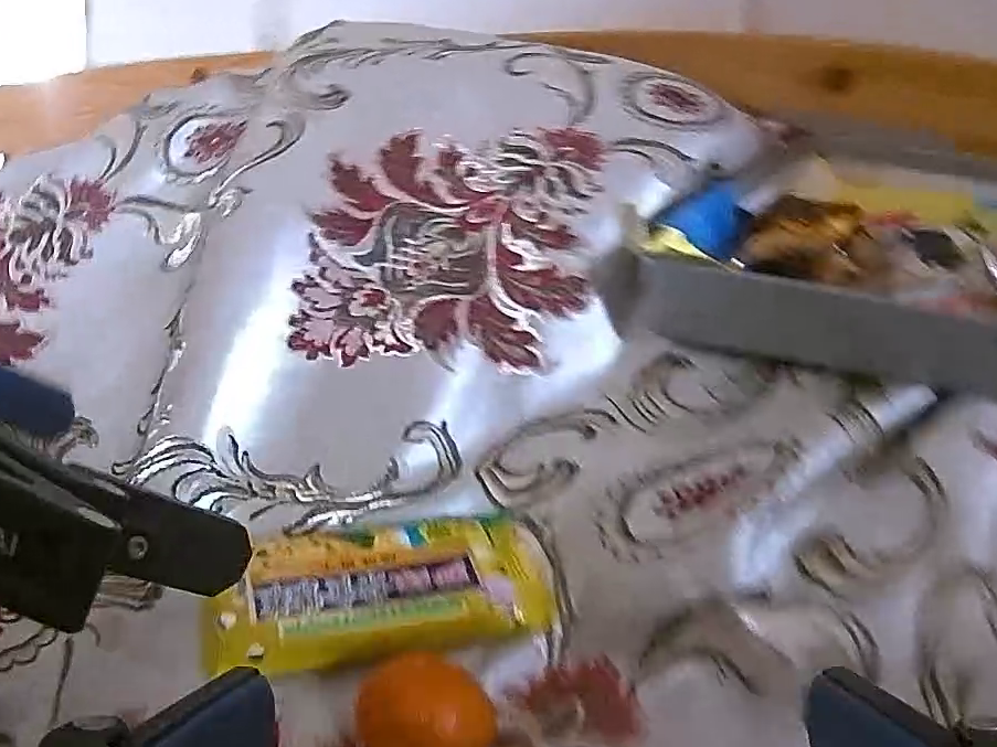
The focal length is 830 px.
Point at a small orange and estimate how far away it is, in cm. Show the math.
Location: (423, 718)
Opposite edges: (354, 718), (496, 718)
Size in pixels = 496 − 354 = 142 px
Physical size ≈ 3.8 cm
Depth = focal length × physical size ÷ size in pixels = 830 × 3.8 ÷ 142 = 22.2 cm
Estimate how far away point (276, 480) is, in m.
0.299
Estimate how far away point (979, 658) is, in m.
0.209
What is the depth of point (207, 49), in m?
0.873
